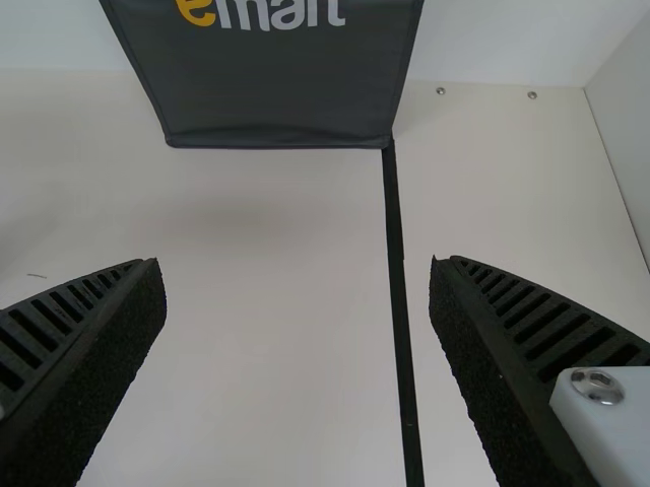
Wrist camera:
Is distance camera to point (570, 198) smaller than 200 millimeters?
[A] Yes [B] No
[B]
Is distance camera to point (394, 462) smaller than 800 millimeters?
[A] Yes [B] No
[A]
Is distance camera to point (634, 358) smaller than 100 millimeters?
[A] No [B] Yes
[B]
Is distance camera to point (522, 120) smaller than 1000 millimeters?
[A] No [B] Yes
[B]
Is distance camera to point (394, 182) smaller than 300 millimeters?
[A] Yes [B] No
[B]
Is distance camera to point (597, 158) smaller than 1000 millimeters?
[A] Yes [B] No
[A]
